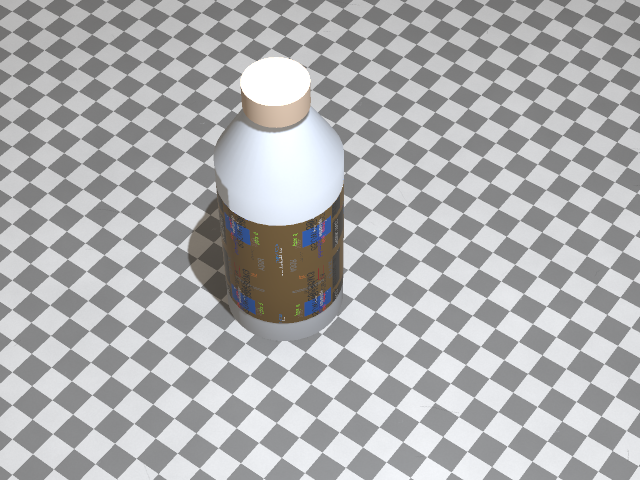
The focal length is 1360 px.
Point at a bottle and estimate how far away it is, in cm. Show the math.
Location: (281, 206)
Edges: (217, 198), (343, 198)
Apparent size = 343 - 217 = 126 px
Real size ≈ 5.8 cm
Distance = focal length * real size / apparent size = 1360 * 5.8 / 126 = 62.6 cm
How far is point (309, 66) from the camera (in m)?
0.804
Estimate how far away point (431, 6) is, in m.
0.836
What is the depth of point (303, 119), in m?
0.589
